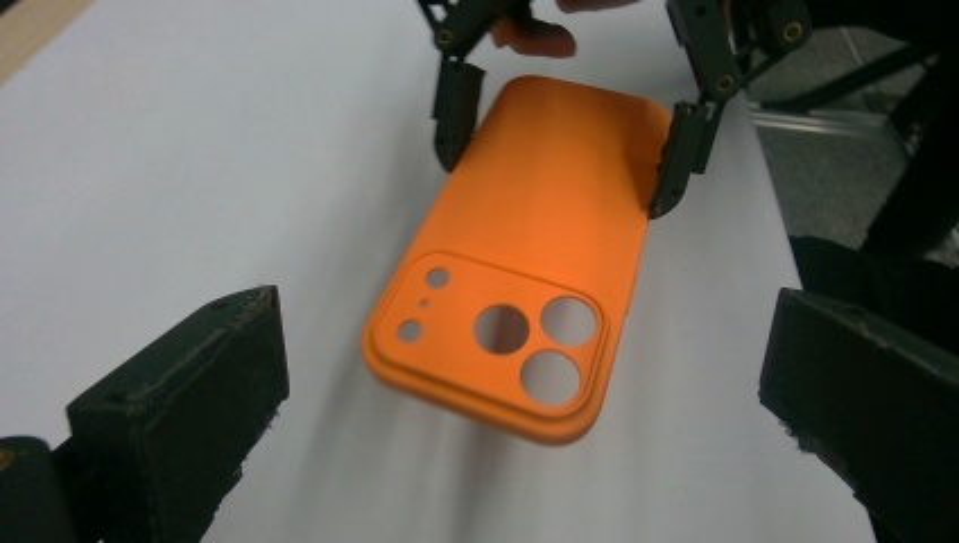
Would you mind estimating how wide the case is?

7 cm

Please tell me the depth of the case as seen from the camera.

16 cm

